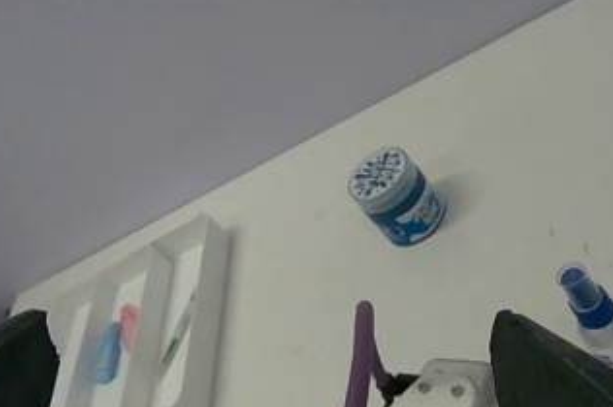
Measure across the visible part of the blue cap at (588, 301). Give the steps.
Real size ≈ 4.2 cm
Opposite edges: (563, 268), (605, 324)
Apparent size = √((605 − 563)² + (324 − 268)²) = 70 px
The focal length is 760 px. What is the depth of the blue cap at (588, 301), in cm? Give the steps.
Depth = focal length × real size ÷ apparent size = 760 × 4.2 ÷ 70 = 45.6 cm
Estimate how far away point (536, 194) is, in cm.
65.6
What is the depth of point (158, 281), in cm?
91.6
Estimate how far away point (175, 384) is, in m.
0.794
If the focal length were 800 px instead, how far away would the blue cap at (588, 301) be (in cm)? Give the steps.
Depth = focal length × real size ÷ apparent size = 800 × 4.2 ÷ 70 = 48.0 cm
